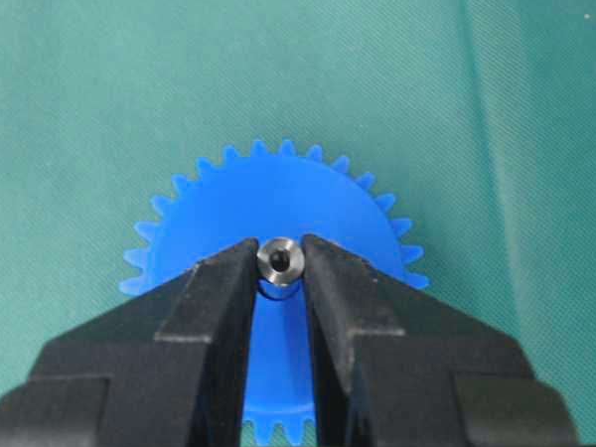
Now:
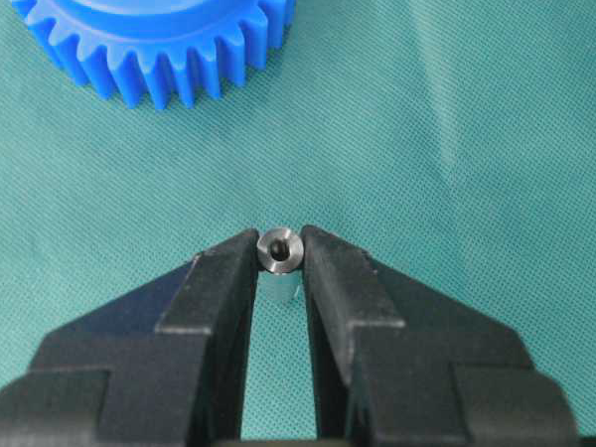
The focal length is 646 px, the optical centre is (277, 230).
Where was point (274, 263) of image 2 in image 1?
moved
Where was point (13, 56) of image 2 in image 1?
hidden
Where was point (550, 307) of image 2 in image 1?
out of view
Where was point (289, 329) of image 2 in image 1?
out of view
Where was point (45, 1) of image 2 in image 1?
hidden
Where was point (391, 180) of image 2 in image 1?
out of view
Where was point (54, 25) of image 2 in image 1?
hidden
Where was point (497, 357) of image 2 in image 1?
on the gripper
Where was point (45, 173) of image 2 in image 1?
out of view
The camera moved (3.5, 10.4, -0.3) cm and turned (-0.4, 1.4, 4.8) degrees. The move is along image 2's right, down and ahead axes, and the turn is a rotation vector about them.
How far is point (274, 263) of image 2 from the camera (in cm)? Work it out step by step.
Match in image 1: it moved, so can't triangulate
Depth: about 15.7 cm
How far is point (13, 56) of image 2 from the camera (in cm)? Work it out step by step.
Match in image 1: hidden, so can't triangulate
Depth: about 19.8 cm
